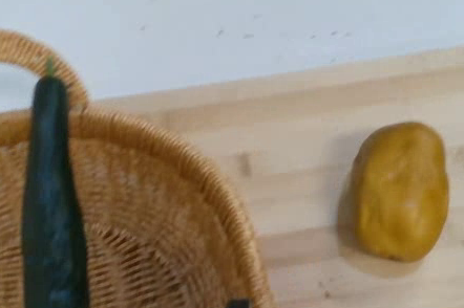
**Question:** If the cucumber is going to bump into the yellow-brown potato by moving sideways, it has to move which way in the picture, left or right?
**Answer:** Right

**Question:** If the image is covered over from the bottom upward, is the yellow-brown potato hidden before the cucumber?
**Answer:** No

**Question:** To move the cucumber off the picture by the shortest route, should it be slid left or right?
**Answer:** Left

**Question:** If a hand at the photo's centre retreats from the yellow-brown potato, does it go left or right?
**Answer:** Left

